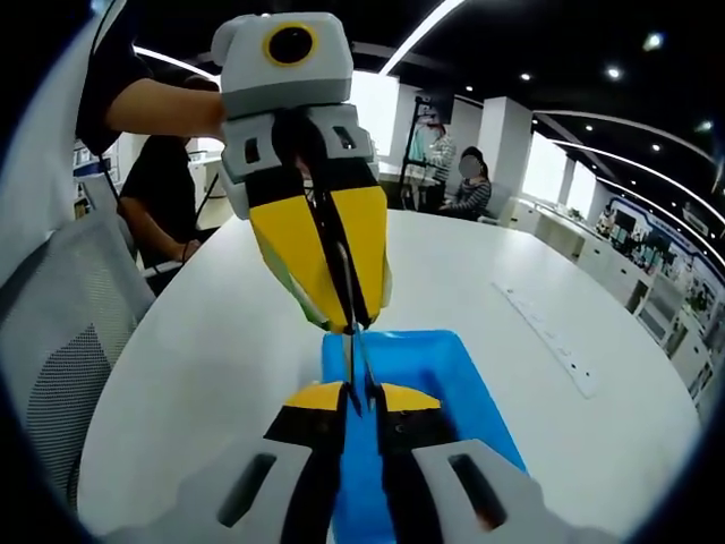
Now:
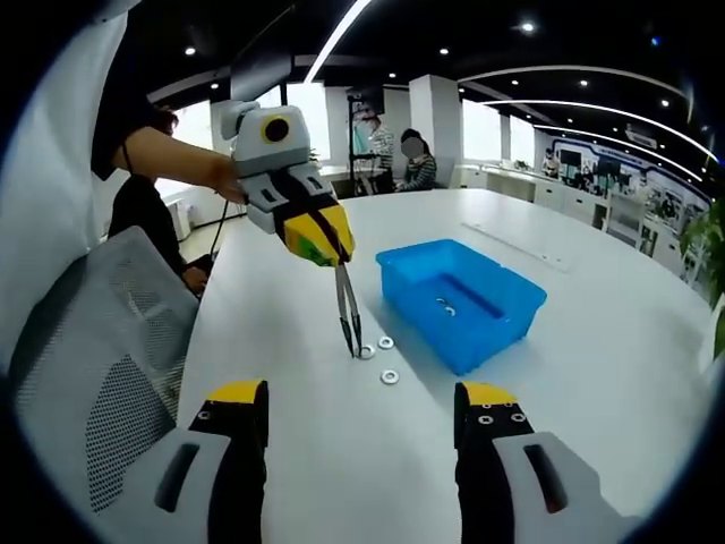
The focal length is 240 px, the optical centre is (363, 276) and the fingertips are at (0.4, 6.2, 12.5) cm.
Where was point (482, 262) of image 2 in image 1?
[472, 379]
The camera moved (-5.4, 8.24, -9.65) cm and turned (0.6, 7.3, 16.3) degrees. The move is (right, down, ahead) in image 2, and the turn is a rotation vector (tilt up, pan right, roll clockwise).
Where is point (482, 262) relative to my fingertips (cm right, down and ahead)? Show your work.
Same point in image 1: (472, 379)
Lens distortion: too large to triangulate
Estimated depth ≈ 26.7 cm
Right of the camera ≈ 14.4 cm
Down from the camera ≈ -1.8 cm
From the fingertips = (right, down, depth) − fingertips = (14.4, -1.8, 26.7) − (0.4, 6.2, 12.5) = (14.0, -8.0, 14.2) cm
Would the fingertips close on that exact spot? no
